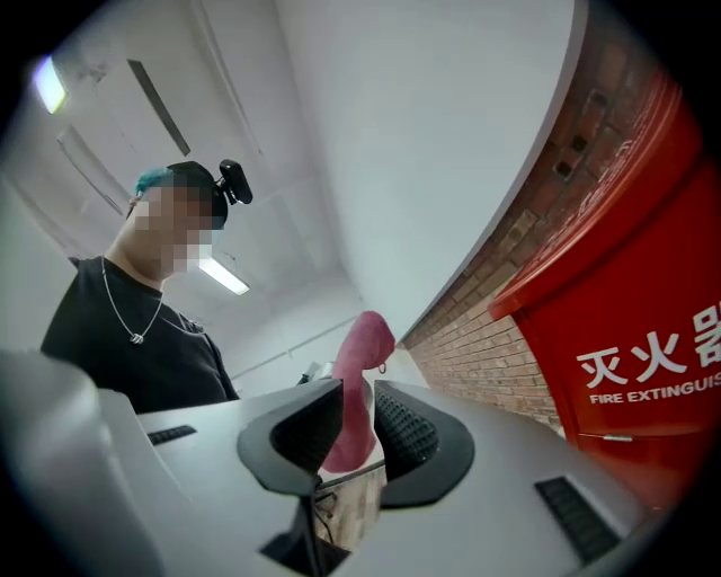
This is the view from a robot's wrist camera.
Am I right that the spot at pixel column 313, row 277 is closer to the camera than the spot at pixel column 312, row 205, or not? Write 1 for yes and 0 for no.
0
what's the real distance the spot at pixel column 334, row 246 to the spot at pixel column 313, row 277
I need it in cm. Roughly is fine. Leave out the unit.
77
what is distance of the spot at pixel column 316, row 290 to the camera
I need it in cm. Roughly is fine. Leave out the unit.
299
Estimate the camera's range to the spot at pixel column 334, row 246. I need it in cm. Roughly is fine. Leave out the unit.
264
